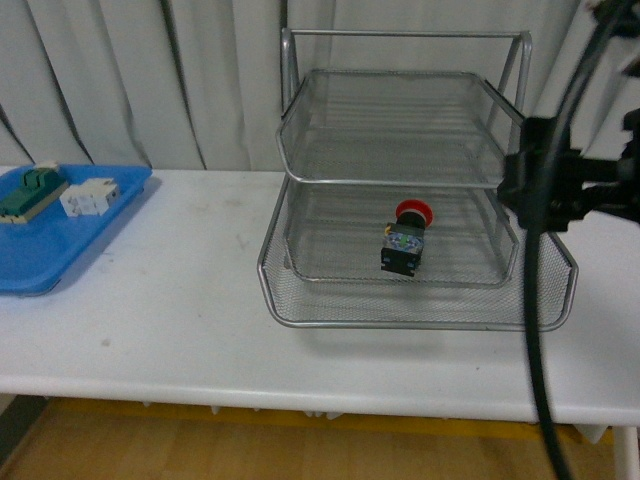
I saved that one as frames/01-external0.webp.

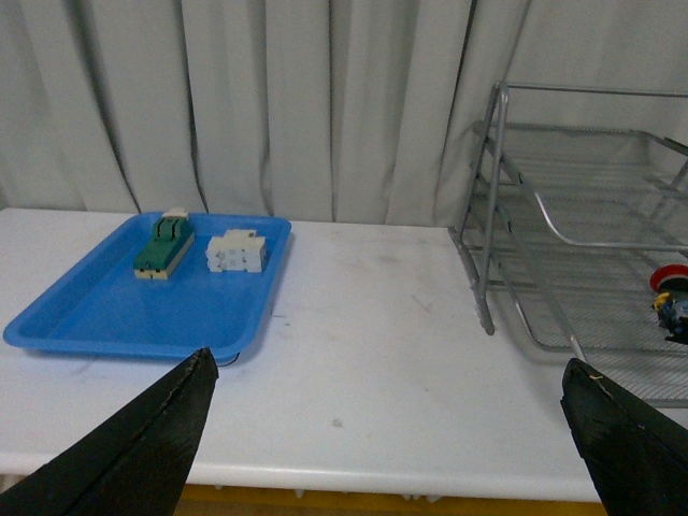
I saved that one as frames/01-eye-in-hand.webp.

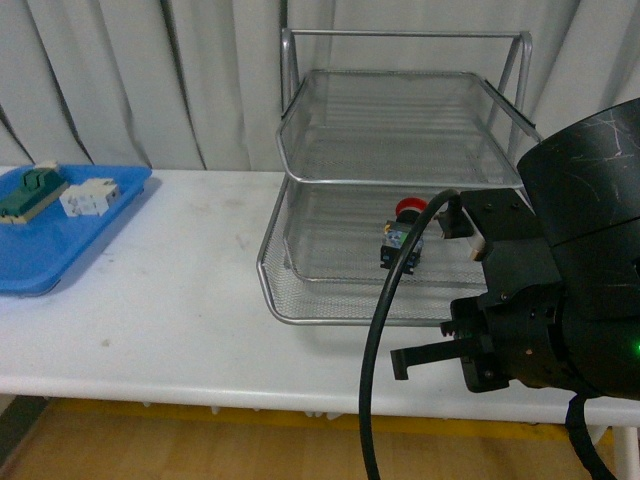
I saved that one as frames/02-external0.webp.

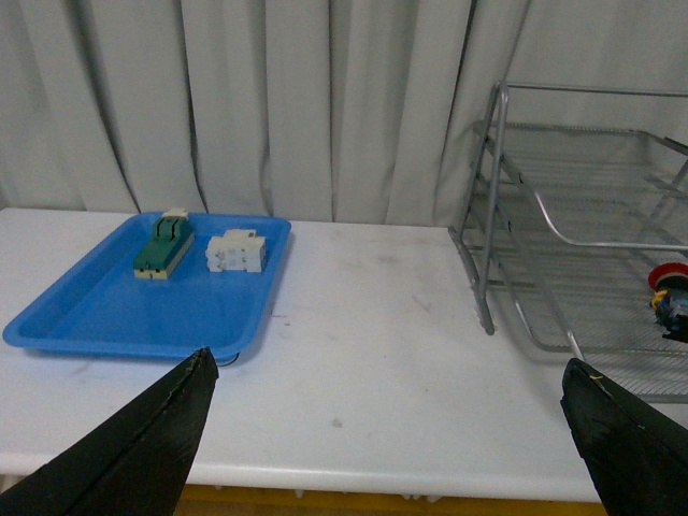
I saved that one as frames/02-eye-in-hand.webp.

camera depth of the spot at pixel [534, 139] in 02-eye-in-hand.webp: 0.647m
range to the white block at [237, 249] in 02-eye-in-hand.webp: 0.590m
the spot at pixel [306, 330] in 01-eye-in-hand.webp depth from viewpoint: 0.508m
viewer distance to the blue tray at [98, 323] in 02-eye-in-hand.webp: 0.507m
